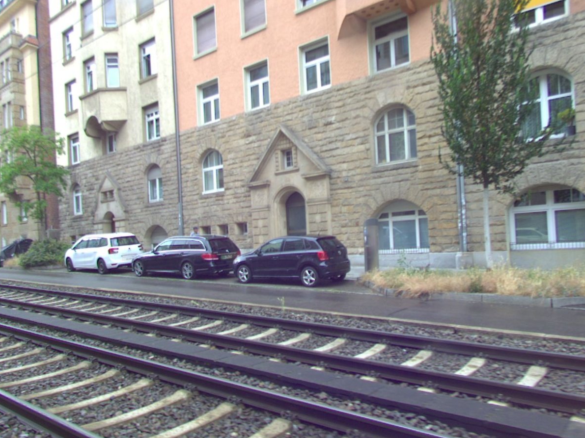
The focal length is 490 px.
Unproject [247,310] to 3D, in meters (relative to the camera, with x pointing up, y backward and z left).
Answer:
(-1.74, -9.46, 0.88)

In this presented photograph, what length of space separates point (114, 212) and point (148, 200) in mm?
2810

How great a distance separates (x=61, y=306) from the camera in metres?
11.8

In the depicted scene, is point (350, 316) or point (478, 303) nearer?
point (350, 316)

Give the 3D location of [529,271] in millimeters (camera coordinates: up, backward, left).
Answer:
(-1242, -11936, -5634)

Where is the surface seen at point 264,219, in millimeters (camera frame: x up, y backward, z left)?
(-12, -20487, 1161)

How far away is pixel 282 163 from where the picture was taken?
2020cm

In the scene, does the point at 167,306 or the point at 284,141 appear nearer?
the point at 167,306

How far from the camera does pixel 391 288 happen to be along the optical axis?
12012 millimetres

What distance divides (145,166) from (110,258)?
7.68 m

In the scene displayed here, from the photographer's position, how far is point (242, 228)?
871 inches

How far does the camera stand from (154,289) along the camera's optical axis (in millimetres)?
14484

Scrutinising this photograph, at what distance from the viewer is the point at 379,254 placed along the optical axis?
1504cm

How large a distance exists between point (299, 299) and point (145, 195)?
16.9m

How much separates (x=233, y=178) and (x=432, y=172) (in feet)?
30.0

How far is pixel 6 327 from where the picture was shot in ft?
28.8

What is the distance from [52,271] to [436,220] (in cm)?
1866

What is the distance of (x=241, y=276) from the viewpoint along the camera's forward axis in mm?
15292

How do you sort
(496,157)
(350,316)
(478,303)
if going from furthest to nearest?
(496,157) → (478,303) → (350,316)

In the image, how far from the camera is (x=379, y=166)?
1772 cm

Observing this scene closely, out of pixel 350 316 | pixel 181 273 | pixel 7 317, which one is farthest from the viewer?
pixel 181 273

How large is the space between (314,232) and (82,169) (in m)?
18.4

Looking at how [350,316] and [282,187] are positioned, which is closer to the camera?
[350,316]
